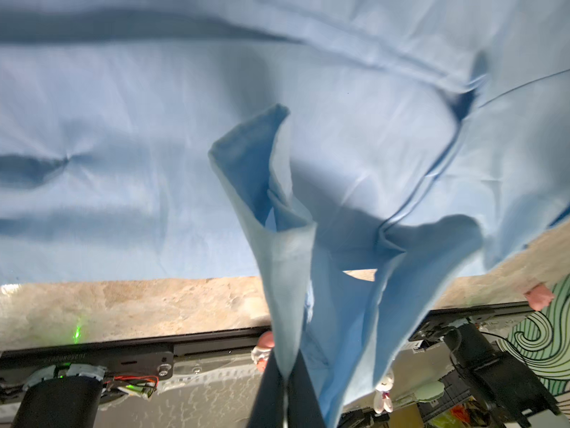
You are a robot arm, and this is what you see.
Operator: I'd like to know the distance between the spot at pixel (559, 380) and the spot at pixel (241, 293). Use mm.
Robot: 803 mm
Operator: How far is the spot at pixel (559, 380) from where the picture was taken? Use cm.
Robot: 55.9 cm
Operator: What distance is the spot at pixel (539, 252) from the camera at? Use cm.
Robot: 39.7 cm
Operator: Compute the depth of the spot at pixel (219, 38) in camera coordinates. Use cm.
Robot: 11.6 cm
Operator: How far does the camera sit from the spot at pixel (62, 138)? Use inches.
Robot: 4.8 in
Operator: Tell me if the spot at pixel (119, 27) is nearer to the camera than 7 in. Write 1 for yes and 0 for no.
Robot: 1
